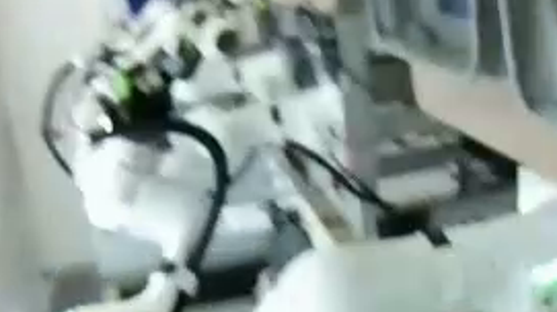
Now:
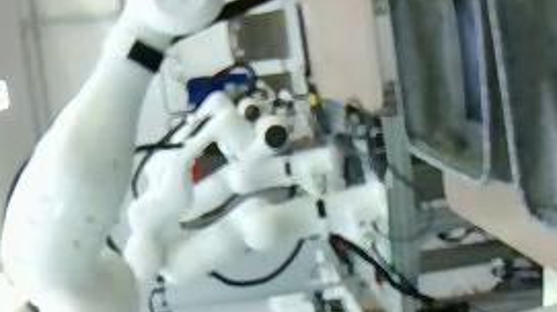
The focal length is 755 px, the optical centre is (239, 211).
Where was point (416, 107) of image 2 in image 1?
[385, 0]
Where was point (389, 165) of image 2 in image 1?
[343, 67]
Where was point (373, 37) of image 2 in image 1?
out of view
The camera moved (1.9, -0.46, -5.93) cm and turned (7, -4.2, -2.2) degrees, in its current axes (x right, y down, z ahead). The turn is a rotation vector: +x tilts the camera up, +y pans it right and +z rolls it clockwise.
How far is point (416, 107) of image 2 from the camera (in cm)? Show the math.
Match in image 1: (385, 0)
Lens distortion: too large to triangulate
Estimated depth: about 93.0 cm
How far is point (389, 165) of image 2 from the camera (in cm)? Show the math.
Match in image 1: (343, 67)
Lens distortion: small
With the camera's turn undone = (343, 67) rotated by (-7, 4.2, 2.2) degrees = (402, 165)
Shift in x = 402 - 389 = 13 px
Pixels from centre = 402 - 239 = 163 px
Depth = (focal length * move right - pixels from centre * move ahead) / shift = (755 * 1.9 - 163 * (-5.93)) / 13 = (1434.5 - (-966.59)) / 13 = 2401.09 / 13 = 184.7 cm
